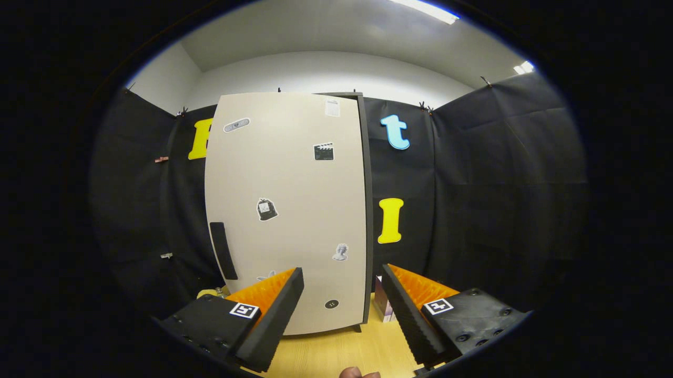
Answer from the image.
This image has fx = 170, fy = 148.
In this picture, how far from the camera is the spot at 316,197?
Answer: approximately 32.5 centimeters
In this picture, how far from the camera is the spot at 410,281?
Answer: approximately 10.2 centimeters
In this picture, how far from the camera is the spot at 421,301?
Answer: approximately 7.7 centimeters
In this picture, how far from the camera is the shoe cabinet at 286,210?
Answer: approximately 30.6 centimeters
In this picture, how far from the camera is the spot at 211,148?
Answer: approximately 24.2 centimeters
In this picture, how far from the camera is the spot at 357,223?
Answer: approximately 34.4 centimeters
